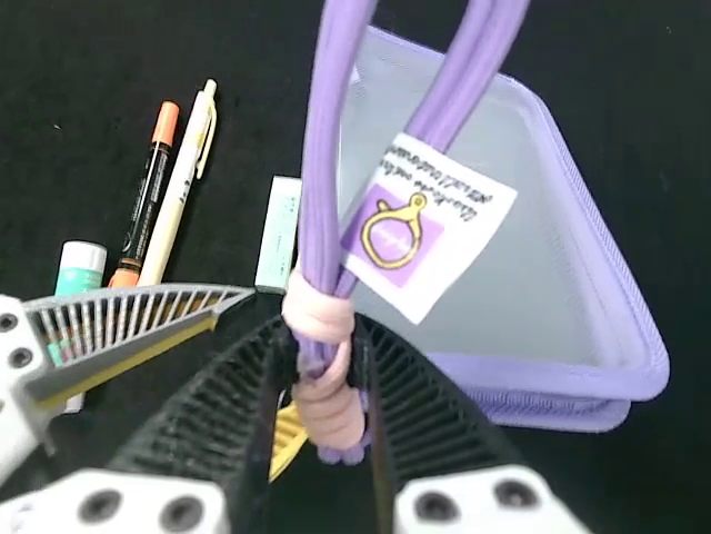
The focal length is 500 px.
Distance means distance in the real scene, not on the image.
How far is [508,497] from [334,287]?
5.6cm

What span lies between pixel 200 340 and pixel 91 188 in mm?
108

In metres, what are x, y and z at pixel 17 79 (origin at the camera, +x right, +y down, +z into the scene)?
(-0.199, -0.109, 0.302)

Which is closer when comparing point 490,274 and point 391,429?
point 391,429

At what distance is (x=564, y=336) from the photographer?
0.262m

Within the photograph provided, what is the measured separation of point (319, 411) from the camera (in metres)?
0.124

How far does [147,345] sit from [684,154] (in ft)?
0.987

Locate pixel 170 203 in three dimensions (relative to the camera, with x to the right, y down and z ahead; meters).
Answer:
(-0.097, -0.032, 0.274)

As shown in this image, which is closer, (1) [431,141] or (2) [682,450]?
(1) [431,141]

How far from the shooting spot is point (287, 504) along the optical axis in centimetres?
24.1

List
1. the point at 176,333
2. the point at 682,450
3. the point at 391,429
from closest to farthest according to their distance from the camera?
the point at 391,429, the point at 176,333, the point at 682,450

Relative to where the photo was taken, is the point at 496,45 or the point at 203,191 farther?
the point at 203,191

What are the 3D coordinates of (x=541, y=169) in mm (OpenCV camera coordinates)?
(109, -52, 287)

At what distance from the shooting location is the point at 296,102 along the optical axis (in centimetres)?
29.8

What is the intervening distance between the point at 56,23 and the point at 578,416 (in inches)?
14.71

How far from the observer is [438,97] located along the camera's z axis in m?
0.102

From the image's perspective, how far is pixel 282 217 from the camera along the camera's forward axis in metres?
0.266

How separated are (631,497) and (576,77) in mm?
231

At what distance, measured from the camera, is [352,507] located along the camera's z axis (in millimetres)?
240

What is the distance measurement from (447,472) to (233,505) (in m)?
0.034

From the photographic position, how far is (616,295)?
0.264m

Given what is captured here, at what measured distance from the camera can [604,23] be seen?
31.3cm

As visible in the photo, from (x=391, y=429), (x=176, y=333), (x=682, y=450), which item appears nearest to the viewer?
(x=391, y=429)
